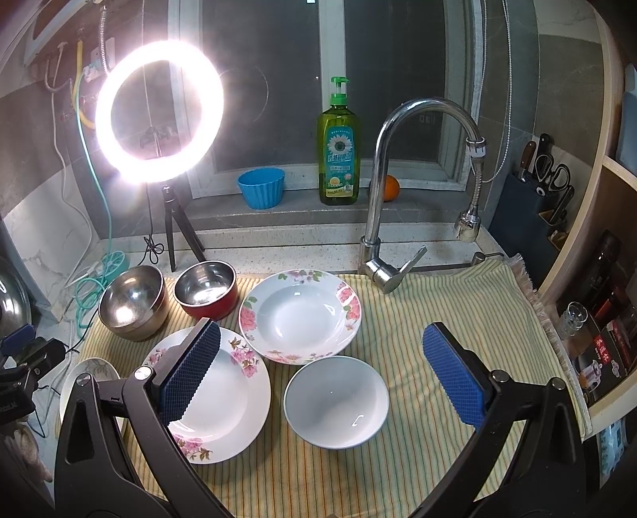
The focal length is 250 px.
Input: Tell me the distance from the camera to the striped cloth near <438, 303>. (in mm)
Output: 383
Input: what is distance of the small white bowl near <337, 401> to the camera
(in mm)
Output: 253
Input: What depth does the camera see pixel <331, 126> at (mm)?
Output: 441
Input: For pixel <349, 363> and pixel <407, 84>, which is farther from the camera?
Output: pixel <407, 84>
Input: In this photo, does pixel <507, 126> lie less than 800mm from the point the shot was taken from? Reply YES or NO.
Output: YES
